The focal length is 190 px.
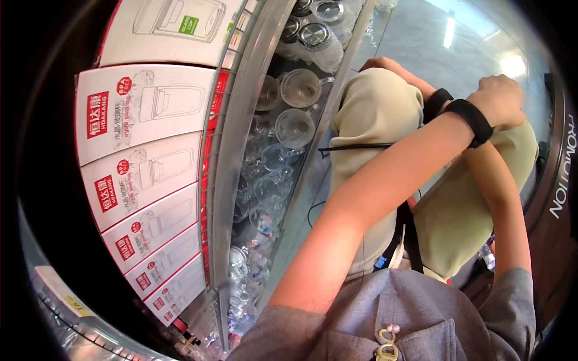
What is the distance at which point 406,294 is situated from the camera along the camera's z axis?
181 mm

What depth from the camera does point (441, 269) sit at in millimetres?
291

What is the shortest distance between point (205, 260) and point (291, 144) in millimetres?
400

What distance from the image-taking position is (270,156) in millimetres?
634

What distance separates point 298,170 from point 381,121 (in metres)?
0.44

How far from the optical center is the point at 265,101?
0.56 metres

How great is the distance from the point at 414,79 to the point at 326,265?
0.30 m

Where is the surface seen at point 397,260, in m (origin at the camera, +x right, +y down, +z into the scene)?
(0.201, 0.140, 0.334)

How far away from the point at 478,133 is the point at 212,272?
0.57 m

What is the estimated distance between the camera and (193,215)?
0.28 metres

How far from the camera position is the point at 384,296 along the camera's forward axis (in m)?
0.20

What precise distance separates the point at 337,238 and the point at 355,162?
0.10 meters

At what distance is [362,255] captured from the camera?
321 millimetres

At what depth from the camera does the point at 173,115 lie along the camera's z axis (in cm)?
15.5

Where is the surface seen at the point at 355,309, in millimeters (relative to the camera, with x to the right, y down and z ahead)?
(66, 142, 188)

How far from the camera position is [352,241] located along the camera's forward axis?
0.20 meters

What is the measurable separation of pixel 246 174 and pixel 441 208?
578mm

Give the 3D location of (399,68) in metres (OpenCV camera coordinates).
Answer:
(0.162, -0.209, 0.223)
